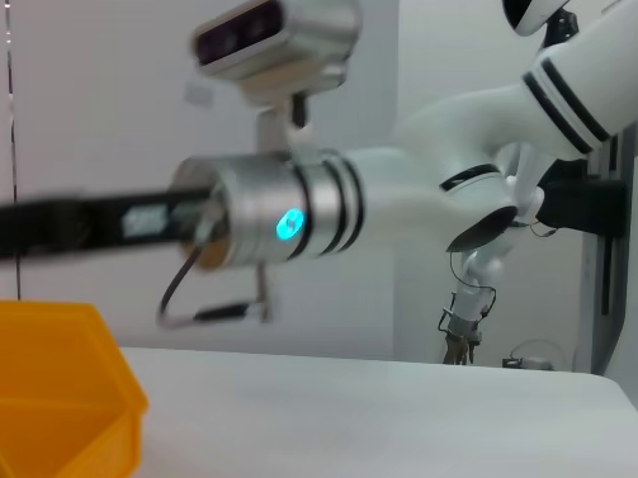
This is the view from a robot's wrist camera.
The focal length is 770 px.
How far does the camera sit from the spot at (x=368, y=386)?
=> 26.8 inches
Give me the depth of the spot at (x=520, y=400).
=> 25.7 inches
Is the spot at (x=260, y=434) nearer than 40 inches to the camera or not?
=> Yes
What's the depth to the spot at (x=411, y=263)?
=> 101.3 inches
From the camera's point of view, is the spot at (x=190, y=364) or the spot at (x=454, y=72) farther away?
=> The spot at (x=454, y=72)
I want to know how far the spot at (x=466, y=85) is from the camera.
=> 97.1 inches
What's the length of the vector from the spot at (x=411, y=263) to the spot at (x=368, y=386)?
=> 75.3 inches
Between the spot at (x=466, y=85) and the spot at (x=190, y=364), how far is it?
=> 75.8 inches
